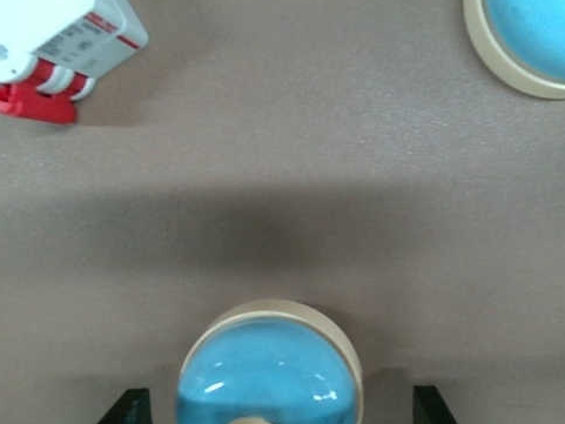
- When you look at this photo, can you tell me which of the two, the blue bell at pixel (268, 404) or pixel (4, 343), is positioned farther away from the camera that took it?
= pixel (4, 343)
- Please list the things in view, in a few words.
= Two blue domed objects with cream rims, a white and red object, dark gripper tips, and a greyish-brown surface.
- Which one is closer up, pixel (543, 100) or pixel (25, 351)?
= pixel (543, 100)
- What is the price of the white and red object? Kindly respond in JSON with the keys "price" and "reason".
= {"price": null, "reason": "The price cannot be determined from the photo."}
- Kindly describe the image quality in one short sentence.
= The image is somewhat soft and grainy, with fine detail not sharply resolved.
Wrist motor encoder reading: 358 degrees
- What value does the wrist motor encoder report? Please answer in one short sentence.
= The wrist motor encoder reports 358 degrees.
